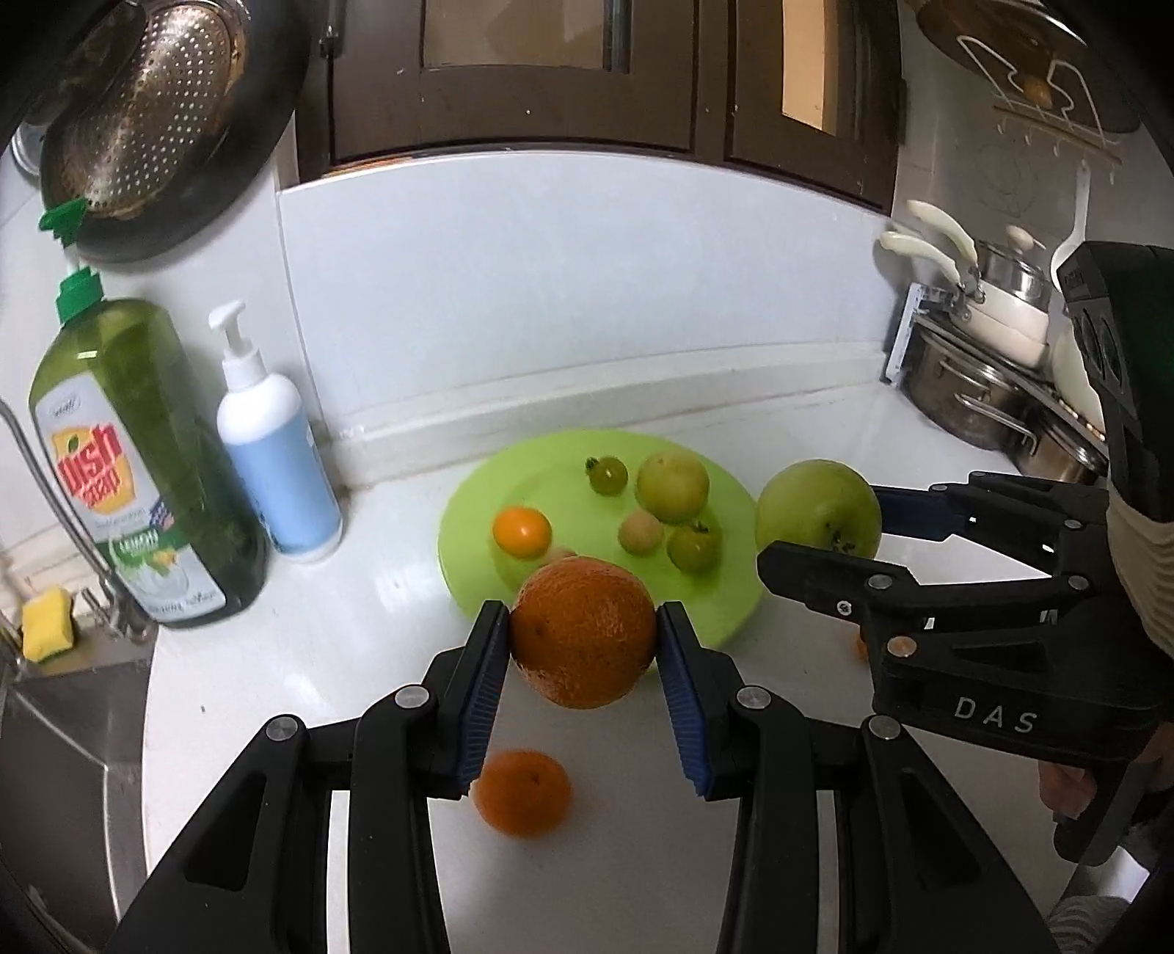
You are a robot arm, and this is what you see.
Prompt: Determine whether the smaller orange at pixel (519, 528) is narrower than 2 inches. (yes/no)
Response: yes

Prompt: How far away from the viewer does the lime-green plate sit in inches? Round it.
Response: 14 inches

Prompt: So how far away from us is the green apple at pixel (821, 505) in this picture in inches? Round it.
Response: 5 inches

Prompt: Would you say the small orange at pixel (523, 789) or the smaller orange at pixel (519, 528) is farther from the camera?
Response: the smaller orange

